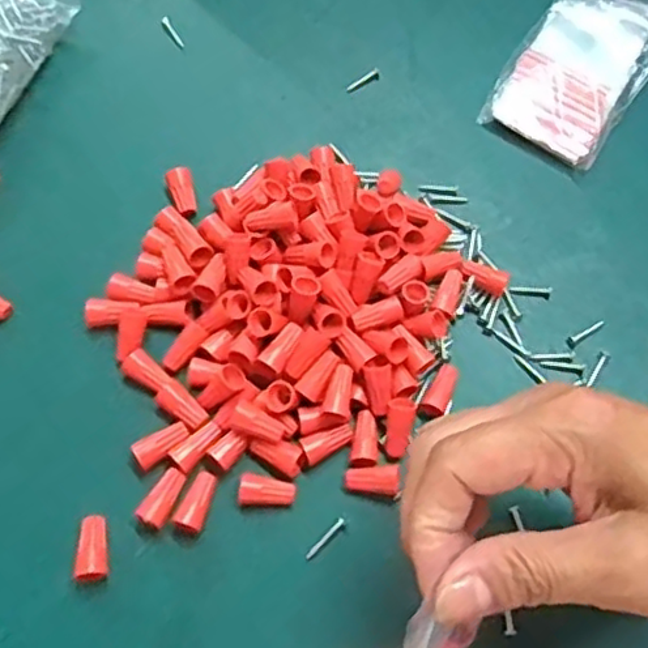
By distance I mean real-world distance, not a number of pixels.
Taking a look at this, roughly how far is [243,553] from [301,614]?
0.033 metres

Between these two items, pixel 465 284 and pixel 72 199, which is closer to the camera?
pixel 465 284

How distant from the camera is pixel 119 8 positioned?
42.6cm

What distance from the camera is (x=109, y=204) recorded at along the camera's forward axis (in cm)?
37.9

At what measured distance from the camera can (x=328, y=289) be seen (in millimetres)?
336

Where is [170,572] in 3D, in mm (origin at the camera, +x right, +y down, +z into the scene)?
(-58, 96, 323)

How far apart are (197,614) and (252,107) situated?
23.6 cm

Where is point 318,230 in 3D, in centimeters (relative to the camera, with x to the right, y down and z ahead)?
(-0.2, -4.3, 34.8)

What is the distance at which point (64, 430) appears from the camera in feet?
1.132

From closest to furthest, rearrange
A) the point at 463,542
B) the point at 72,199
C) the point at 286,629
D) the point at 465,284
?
the point at 463,542
the point at 286,629
the point at 465,284
the point at 72,199

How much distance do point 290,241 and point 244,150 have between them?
6.6 cm

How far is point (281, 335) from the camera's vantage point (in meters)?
0.334

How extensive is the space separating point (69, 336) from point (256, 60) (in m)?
0.171

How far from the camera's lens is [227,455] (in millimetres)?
328

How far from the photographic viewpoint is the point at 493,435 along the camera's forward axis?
228mm

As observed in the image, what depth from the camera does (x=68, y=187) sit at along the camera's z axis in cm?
38.5

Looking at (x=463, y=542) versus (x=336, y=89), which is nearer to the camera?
(x=463, y=542)

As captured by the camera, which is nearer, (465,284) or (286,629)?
(286,629)

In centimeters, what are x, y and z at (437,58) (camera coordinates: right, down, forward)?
(6.3, -14.8, 40.8)

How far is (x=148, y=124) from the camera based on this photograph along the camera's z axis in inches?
15.56

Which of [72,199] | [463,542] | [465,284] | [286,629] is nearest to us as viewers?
[463,542]

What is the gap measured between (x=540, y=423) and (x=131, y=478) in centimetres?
18.3

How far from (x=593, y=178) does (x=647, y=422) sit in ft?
0.593
